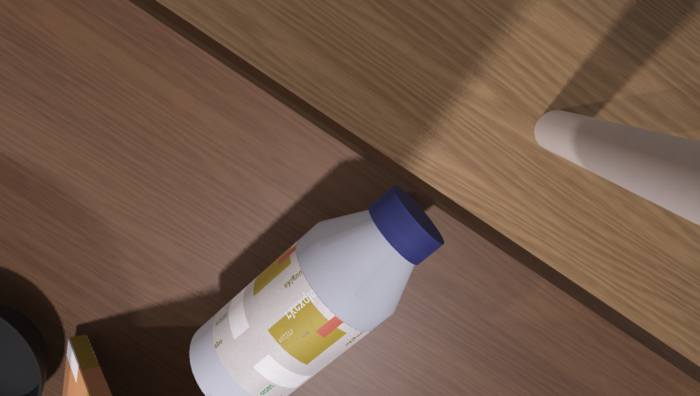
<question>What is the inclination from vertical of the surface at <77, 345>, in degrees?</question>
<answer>1</answer>
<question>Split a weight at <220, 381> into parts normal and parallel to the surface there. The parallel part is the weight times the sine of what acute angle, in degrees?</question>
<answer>14</answer>
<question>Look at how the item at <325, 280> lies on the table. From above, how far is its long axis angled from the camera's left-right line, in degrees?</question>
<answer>43</answer>
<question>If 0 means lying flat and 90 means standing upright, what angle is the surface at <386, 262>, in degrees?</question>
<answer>27</answer>
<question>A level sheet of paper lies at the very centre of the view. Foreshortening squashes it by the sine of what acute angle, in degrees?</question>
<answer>74</answer>
